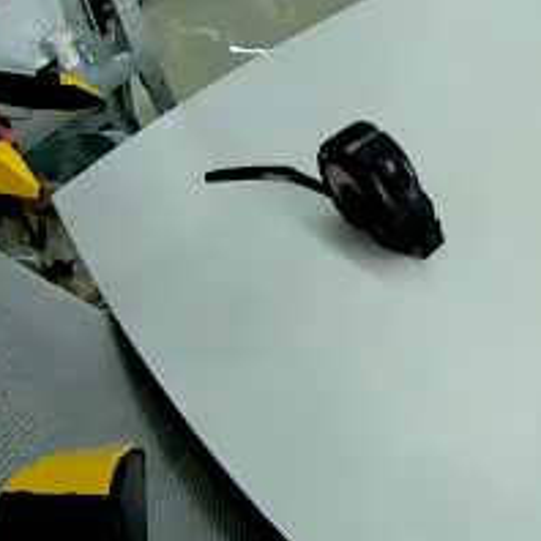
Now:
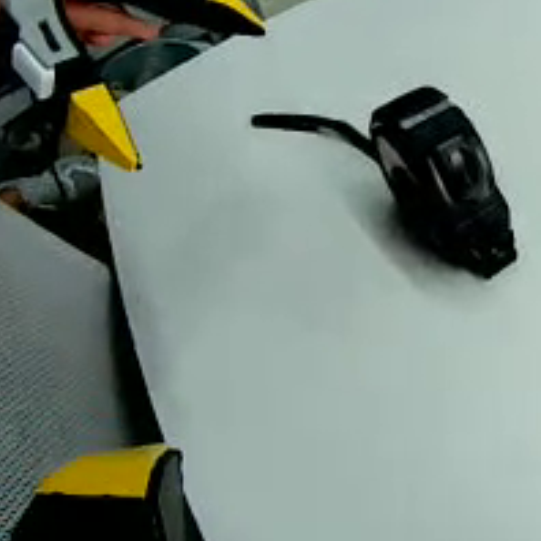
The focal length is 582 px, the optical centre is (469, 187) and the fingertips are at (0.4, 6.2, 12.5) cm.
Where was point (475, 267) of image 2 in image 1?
[414, 251]
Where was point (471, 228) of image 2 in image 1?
[406, 221]
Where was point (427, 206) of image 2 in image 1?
[372, 210]
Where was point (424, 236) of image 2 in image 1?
[371, 233]
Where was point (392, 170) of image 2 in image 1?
[339, 189]
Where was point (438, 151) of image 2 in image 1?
[377, 165]
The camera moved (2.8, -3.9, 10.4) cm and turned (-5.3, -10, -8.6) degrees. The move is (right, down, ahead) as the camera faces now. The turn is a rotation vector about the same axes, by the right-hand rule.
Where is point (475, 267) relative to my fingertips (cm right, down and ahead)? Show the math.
Same point in image 1: (414, 251)
Lens distortion: small
Without the rotation = (414, 251) rotated by (5.3, 10, 8.6) degrees = (511, 196)
Disparity in y = 196 - 267 = -71 px
Pixels from centre = 196 - 187 = 9 px
Depth = (focal length * move down - pixels from centre * move ahead) / disparity = (582 * (-3.9) - 9 * 10.4) / (-71) = (-2269.8 - 93.6) / (-71) = -2363.4 / (-71) = 33.3 cm
Right of the camera = (x - centre x) * depth / focal length = (475 - 469) * 33.3 / 582 = 0.3 cm
Down from the camera = (y - centre y) * depth / focal length = (267 - 187) * 33.3 / 582 = 4.6 cm
Offset = (right, down, depth) - fingertips = (0.3, 4.6, 33.3) - (0.4, 6.2, 12.5) = (-0.1, -1.6, 20.8) cm
If I closed now, would that point be between the fingertips? no
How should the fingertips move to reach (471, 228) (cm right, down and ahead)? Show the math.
Same point in image 1: (406, 221)
Lens distortion: small
Without the rotation = (406, 221) rotated by (5.3, 10, 8.6) degrees = (507, 165)
Disparity in y = 165 - 228 = -63 px
Pixels from centre = 165 - 187 = -22 px
Depth = (focal length * move down - pixels from centre * move ahead) / disparity = (582 * (-3.9) - (-22) * 10.4) / (-63) = (-2269.8 - (-228.8)) / (-63) = -2041 / (-63) = 32.4 cm
Right of the camera = (x - centre x) * depth / focal length = (471 - 469) * 32.4 / 582 = 0.1 cm
Down from the camera = (y - centre y) * depth / focal length = (228 - 187) * 32.4 / 582 = 2.3 cm
Offset = (right, down, depth) - fingertips = (0.1, 2.3, 32.4) - (0.4, 6.2, 12.5) = (-0.3, -3.9, 19.9) cm
If I closed now, would that point be between the fingertips? no
